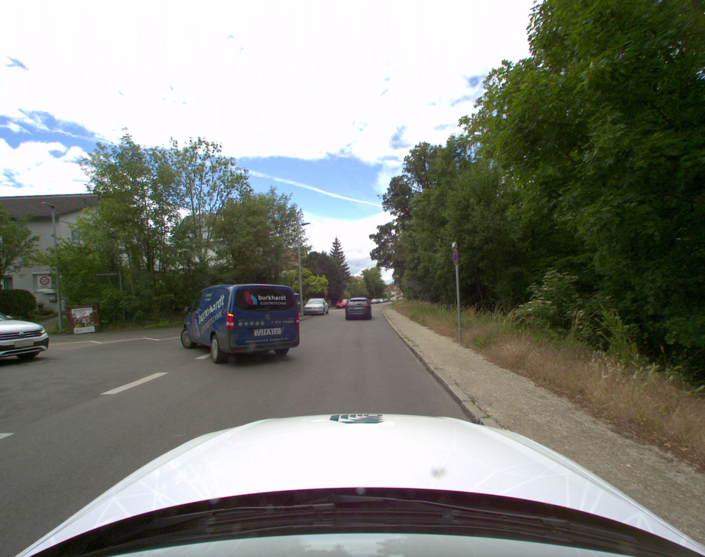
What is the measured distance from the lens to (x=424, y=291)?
114 feet

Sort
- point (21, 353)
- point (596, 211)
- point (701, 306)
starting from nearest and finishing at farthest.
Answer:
point (596, 211)
point (701, 306)
point (21, 353)

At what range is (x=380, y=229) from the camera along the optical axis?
232 feet

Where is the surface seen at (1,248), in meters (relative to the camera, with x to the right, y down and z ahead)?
(-17.67, -1.47, 16.29)

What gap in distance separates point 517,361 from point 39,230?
85.5 ft

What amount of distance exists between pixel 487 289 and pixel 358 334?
857cm

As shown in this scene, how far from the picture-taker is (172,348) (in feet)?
33.9

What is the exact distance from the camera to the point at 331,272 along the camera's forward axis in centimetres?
5086

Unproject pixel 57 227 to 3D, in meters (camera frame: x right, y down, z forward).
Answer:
(-17.71, -2.97, 19.49)

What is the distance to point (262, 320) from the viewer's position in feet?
23.6

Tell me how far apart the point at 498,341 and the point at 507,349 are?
1.14 meters

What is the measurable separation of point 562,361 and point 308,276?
42.9 meters

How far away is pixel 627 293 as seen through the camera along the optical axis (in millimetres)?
9454

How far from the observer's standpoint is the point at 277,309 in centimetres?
742

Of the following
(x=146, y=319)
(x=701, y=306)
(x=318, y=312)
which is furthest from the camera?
(x=318, y=312)

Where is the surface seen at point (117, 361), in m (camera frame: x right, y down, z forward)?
(-6.12, 2.15, 8.33)

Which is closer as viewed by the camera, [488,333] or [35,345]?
[488,333]

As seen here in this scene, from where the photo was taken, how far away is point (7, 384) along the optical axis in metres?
6.08

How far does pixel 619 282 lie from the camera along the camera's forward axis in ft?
38.4

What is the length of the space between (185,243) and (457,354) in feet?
49.9

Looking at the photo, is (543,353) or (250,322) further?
(250,322)

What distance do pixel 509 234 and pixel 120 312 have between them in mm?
19537

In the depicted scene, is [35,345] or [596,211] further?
[35,345]
